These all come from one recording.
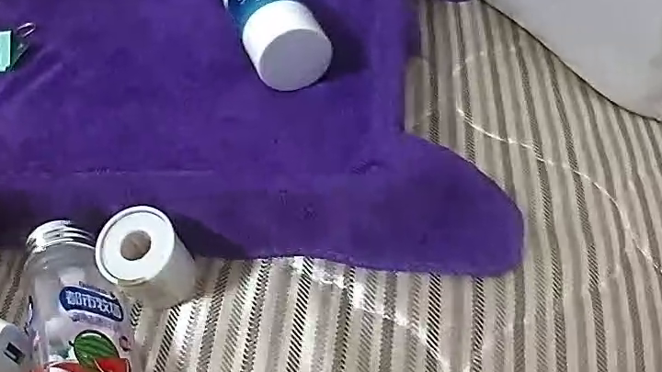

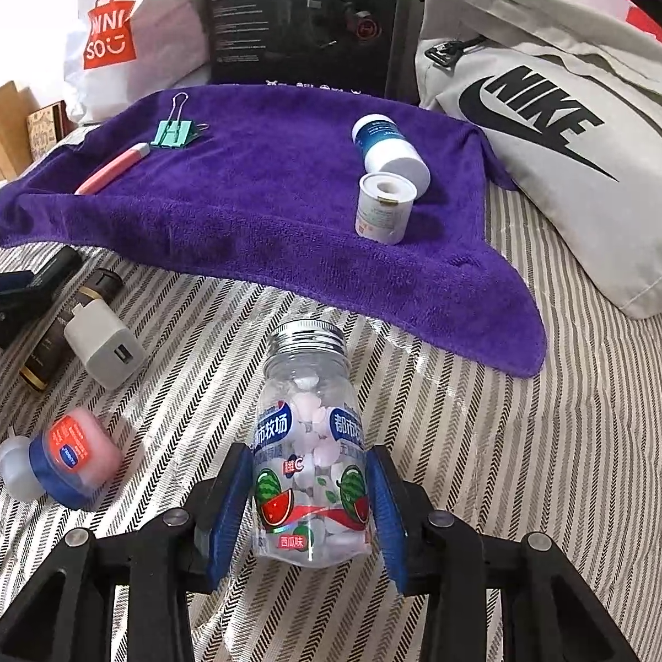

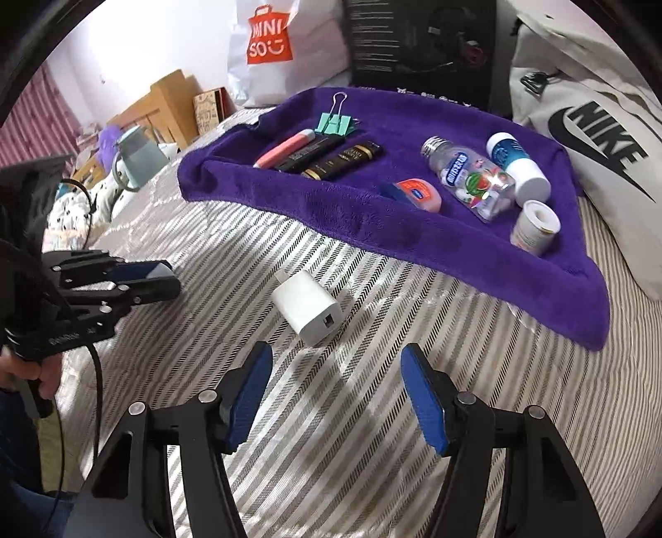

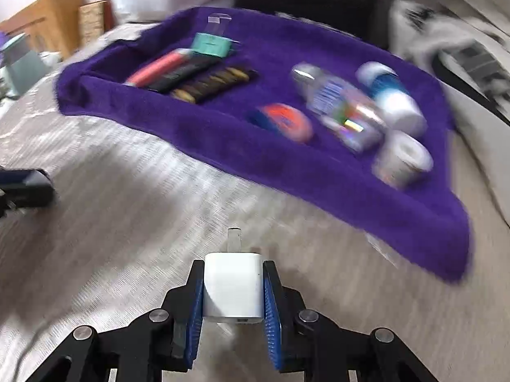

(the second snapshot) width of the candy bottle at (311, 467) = 3.5 cm
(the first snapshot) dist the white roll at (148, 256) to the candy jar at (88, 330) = 3.2 cm
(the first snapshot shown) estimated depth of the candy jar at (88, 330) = 17.9 cm
